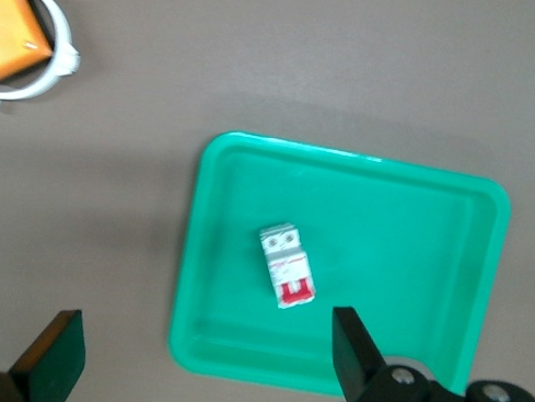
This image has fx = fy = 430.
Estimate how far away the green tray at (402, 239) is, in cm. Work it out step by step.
Actual span ≈ 32.8 cm
Edge pixels: (185, 246), (487, 302)
Span in the image = √((487 - 185)² + (302 - 246)²) = 307 px
Depth = focal length · actual span / span in the image = 430 · 32.8 / 307 = 45.9 cm
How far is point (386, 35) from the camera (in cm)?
44.7
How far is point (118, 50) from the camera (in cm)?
43.9
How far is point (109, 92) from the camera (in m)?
0.44
